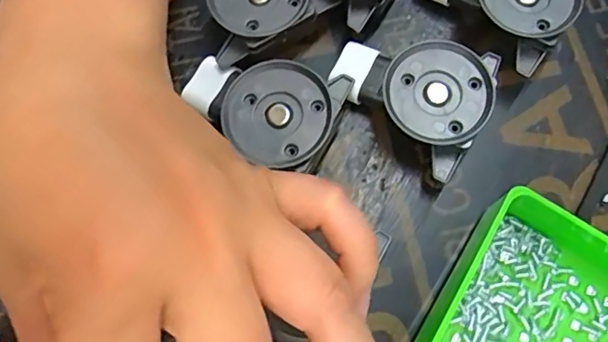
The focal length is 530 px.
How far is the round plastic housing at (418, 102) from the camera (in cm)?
22.3
